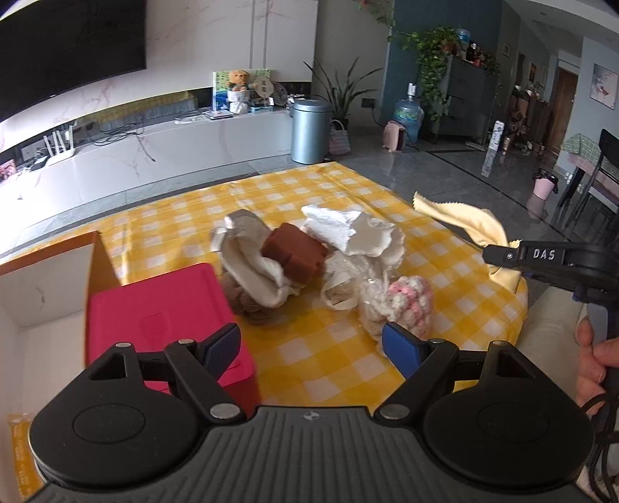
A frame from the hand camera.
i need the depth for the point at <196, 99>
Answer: Close to 1.558 m.
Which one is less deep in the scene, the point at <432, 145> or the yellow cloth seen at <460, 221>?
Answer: I'd say the yellow cloth seen at <460, 221>.
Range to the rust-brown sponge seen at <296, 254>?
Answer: About 0.318 m.
